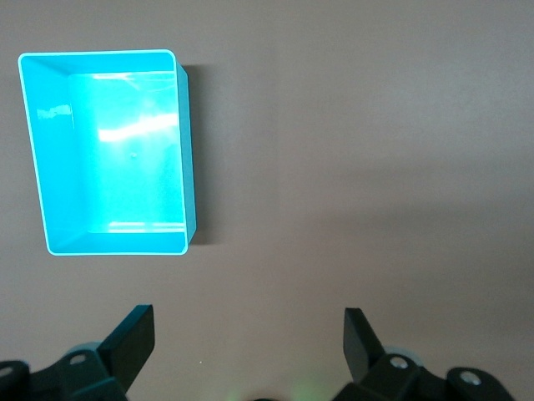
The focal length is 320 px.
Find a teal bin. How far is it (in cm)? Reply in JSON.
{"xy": [108, 112], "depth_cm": 59.2}
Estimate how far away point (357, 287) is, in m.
0.647
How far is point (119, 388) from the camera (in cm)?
8.4
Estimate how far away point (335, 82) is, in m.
0.572
